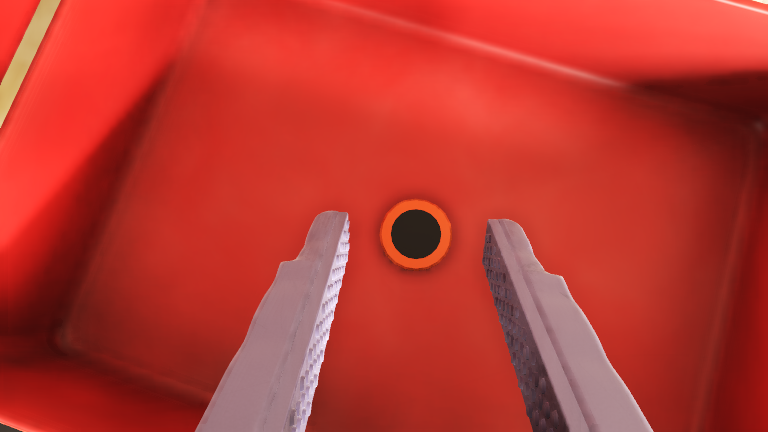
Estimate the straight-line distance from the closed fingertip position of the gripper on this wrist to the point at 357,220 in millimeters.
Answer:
54

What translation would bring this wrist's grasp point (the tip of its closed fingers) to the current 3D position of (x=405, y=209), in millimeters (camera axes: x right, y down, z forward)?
(-2, -10, 45)

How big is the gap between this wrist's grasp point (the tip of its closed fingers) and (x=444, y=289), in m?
0.05

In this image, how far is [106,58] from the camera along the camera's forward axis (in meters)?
0.19

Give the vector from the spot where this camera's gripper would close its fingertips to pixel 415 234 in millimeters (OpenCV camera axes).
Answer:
(3, 1, 43)

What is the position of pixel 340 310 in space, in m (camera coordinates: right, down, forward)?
(-0.019, 0.041, 0.209)

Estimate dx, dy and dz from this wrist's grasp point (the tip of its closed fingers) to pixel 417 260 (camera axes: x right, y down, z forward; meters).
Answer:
(0.003, 0.012, 0.041)

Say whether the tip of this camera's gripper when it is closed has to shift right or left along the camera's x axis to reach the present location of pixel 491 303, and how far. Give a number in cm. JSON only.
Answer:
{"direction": "right", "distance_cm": 3.5}

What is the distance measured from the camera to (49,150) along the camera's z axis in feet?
0.57

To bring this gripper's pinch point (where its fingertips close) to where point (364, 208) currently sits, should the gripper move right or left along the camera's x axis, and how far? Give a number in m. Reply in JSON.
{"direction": "left", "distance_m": 0.020}

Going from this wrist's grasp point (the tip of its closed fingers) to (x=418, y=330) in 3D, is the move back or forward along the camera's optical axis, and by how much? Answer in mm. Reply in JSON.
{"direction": "forward", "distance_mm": 39}

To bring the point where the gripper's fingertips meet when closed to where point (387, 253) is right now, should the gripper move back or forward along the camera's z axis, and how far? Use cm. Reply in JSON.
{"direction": "forward", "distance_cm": 4.2}

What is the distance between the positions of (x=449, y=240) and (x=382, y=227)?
0.03 metres

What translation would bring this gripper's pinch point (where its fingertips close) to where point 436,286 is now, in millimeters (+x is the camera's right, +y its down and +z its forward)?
(12, 23, 42)

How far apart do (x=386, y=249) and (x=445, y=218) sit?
0.03 meters

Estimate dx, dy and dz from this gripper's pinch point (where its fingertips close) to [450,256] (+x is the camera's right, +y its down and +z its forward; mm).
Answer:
(18, 10, 44)

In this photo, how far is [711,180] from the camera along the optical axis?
0.704ft

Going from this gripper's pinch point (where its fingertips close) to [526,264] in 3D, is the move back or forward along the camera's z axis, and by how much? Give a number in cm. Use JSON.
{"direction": "back", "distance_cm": 3.5}

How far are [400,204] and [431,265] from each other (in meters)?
0.03

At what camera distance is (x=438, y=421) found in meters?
0.20
